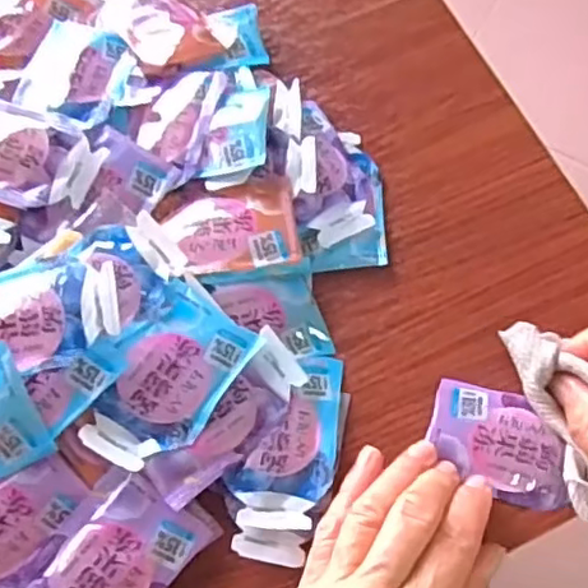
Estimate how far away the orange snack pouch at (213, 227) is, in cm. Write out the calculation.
Edge pixels: (144, 232), (292, 201)
Real size ≈ 6.8 cm
Size in pixels = √((292 - 144)² + (232 - 201)²) = 151 px
Focal length ≈ 750 px
Depth = focal length × real size / size in pixels = 750 × 6.8 / 151 = 33.8 cm
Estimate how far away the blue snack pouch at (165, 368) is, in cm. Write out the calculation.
Edge pixels: (218, 306), (103, 435)
Real size ≈ 7.1 cm
Size in pixels = √((218 - 103)² + (435 - 306)²) = 173 px
Depth = focal length × real size / size in pixels = 750 × 7.1 / 173 = 30.8 cm
